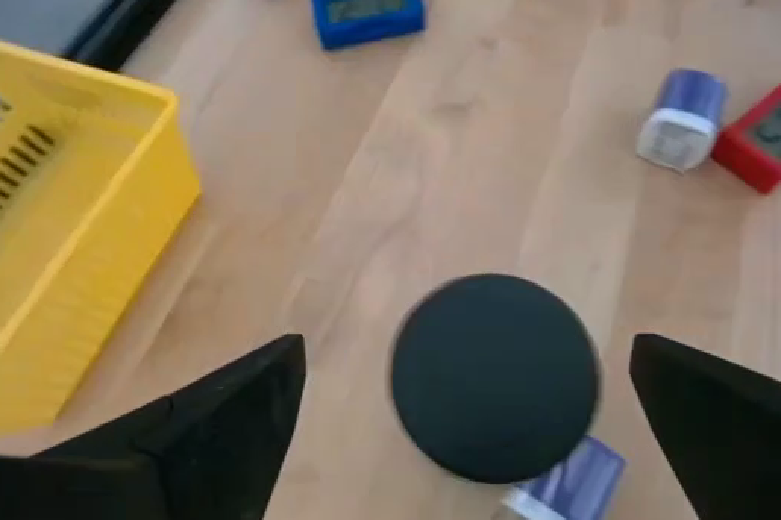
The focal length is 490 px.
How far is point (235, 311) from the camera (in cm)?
22.0
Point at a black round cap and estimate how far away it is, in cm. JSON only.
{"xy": [493, 373], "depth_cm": 10.4}
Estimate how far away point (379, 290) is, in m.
0.220
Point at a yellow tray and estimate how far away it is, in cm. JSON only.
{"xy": [64, 182], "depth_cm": 25.0}
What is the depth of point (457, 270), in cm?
22.2
